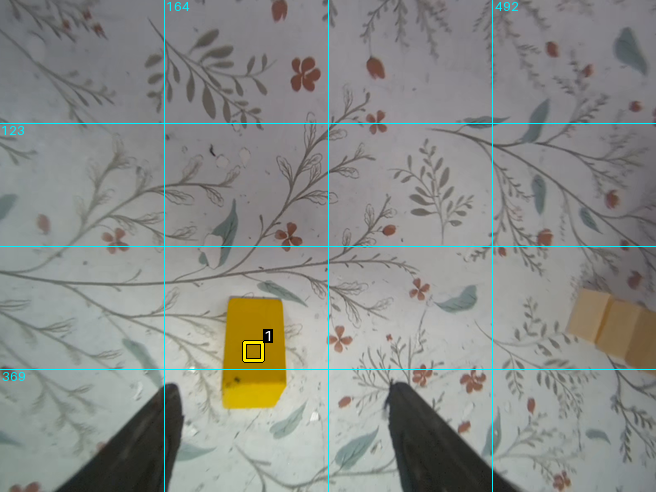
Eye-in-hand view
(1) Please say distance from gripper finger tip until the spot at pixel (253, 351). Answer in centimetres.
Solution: approximately 4.3 centimetres
